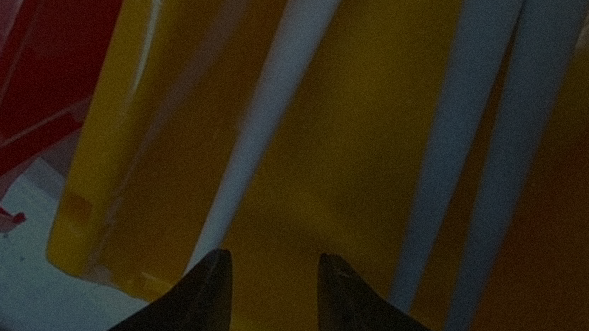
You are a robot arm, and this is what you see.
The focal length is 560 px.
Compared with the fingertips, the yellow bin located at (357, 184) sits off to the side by 1 in right.
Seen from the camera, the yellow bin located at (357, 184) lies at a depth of 7 in.
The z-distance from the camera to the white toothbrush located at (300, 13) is 5 in.
